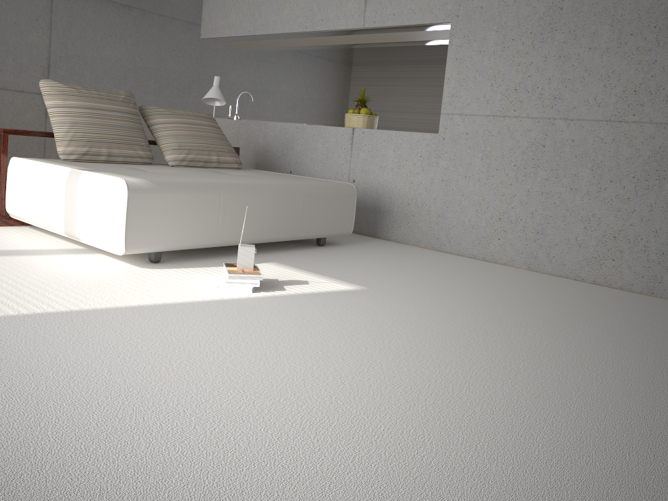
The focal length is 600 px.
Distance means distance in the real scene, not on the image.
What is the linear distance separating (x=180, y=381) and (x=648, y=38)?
12.6 ft

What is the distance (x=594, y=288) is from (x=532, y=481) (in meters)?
2.95

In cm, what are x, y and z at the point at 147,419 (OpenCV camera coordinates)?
(-53, 48, 173)

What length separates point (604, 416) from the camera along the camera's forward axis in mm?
2067

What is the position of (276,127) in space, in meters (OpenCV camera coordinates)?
(-0.63, -1.33, 6.38)

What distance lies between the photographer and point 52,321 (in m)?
2.46

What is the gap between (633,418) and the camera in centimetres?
207

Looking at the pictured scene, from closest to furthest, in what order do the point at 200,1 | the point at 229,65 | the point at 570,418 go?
the point at 570,418 < the point at 200,1 < the point at 229,65

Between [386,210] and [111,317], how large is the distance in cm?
335

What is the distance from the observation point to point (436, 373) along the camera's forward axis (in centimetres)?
231

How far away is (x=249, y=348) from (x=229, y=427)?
65 centimetres

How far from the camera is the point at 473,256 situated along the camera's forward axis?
5.01 metres

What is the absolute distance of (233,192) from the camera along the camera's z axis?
393 cm

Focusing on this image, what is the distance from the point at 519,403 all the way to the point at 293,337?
94cm

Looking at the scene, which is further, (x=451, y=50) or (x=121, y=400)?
(x=451, y=50)

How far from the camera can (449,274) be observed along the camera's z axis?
4229mm

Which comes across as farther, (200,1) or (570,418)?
(200,1)

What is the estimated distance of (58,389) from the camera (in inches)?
73.3

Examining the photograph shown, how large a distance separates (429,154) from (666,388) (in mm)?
3163

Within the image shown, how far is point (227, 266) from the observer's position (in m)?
3.34

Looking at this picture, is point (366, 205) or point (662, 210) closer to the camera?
point (662, 210)

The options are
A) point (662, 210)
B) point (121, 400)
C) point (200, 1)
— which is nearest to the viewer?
point (121, 400)

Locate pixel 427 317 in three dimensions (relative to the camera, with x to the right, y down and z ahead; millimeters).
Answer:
(476, 336, 3076)
